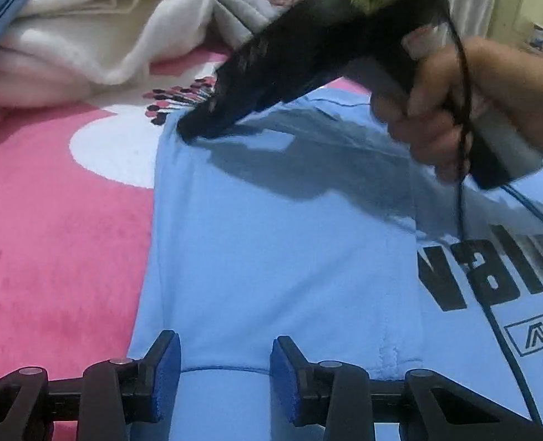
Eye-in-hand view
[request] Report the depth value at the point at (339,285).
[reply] It's about 7.2 in away.
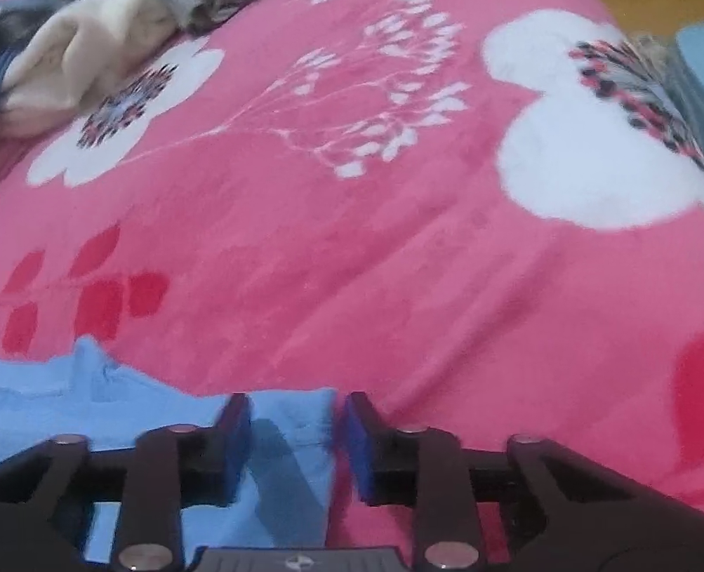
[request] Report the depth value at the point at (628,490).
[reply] It's about 2.7 in away.
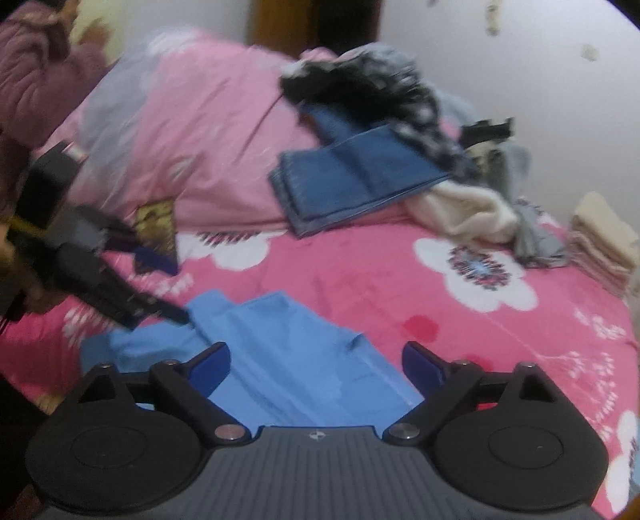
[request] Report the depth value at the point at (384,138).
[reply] It's about 20.7 in away.
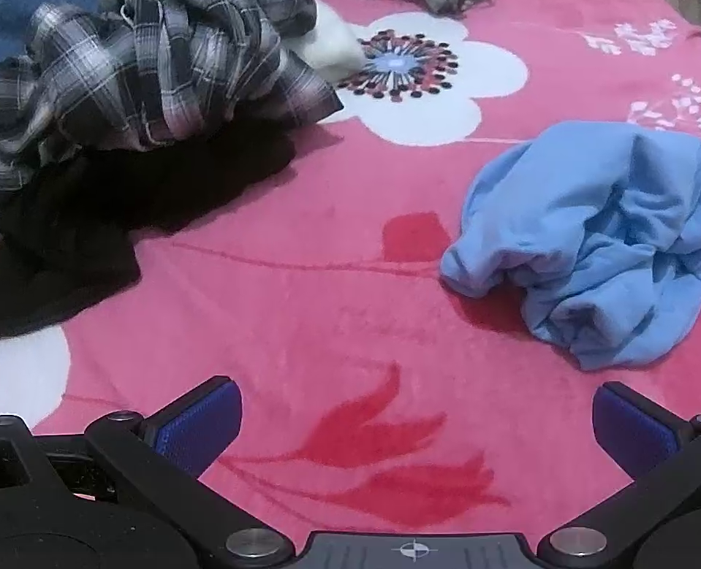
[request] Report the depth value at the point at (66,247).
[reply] It's about 12.4 in away.
